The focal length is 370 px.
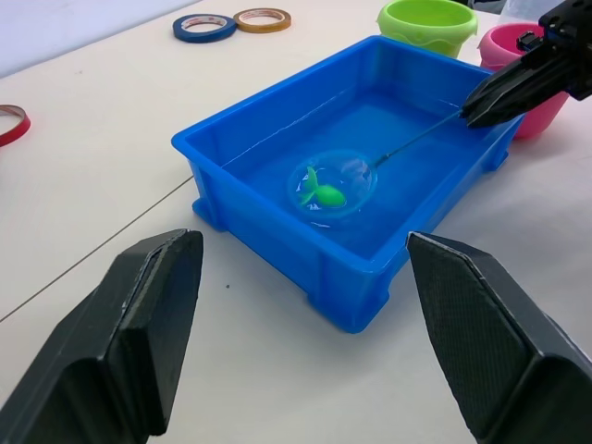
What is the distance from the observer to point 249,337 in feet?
0.738

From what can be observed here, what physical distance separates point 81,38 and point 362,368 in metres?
0.627

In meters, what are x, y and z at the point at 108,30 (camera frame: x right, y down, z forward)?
(-0.300, -0.308, 0.582)

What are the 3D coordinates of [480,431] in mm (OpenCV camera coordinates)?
(34, 38, 65)

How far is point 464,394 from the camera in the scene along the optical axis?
70mm

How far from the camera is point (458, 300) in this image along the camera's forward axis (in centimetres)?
7.1

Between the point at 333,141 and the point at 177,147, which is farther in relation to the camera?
the point at 333,141

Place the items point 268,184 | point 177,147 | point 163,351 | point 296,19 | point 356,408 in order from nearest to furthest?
point 163,351
point 356,408
point 177,147
point 268,184
point 296,19

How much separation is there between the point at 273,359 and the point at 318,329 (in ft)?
0.111

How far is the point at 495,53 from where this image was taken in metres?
0.305

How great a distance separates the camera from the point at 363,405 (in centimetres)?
19.5

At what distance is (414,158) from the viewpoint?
0.332 m

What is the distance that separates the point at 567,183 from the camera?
32.3 cm

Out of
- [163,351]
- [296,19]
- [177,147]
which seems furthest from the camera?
[296,19]

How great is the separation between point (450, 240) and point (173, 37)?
61.4 cm

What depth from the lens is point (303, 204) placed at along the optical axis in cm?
28.7

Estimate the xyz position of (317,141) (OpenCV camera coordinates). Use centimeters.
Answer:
(2.3, -7.8, 35.3)

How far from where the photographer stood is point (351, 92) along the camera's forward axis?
387mm

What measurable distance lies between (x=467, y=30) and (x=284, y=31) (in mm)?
316

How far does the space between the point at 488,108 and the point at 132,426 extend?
0.908 ft

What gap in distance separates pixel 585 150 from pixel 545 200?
0.106m

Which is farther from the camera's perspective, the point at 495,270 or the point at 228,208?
the point at 228,208
